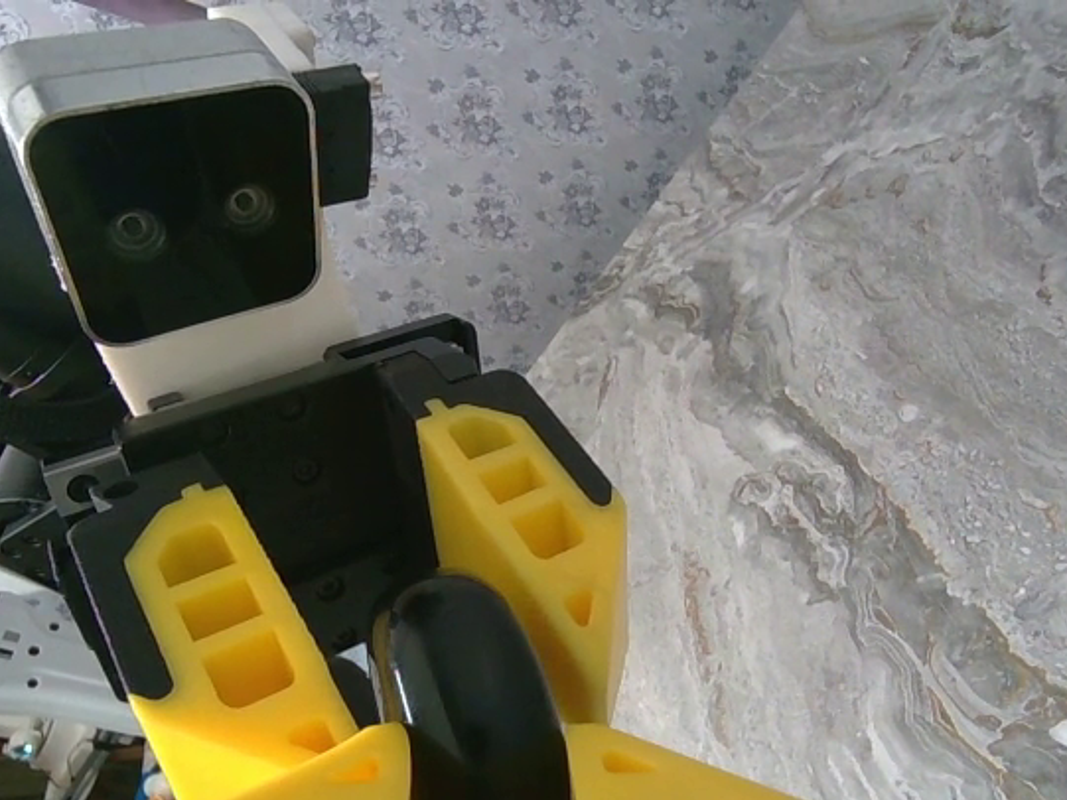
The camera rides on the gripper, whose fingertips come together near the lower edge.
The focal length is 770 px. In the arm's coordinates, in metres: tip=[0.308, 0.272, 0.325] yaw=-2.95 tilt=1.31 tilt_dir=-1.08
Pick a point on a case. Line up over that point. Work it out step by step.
Case: at (472, 759)
Spot straight below the gripper: (492, 765)
Gap right in the picture ≈ 0.005 m, ignoring height (the point only appears left of the landing spot because of the viewpoint)
Gap up in the picture ≈ -0.003 m
Picture right, in the arm's axes = (cos(yaw), sin(yaw)) = (cos(-2.95), sin(-2.95)) = (-0.982, -0.190)
Picture up, in the arm's axes = (-sin(yaw), cos(yaw)) = (0.190, -0.982)
Move = gap right * picture right + gap up * picture up = 0.005 * (-0.982, -0.190) + (-0.003) * (0.190, -0.982) = (-0.005, 0.002) m
New position = tip + move = (0.308, 0.272) + (-0.005, 0.002) = (0.303, 0.274) m
Length of the move = sqrt((-0.005)^2 + 0.002^2) = 0.005 m
Lined up to begin with (within 0.02 m)? 0.005 < 0.02, so yes
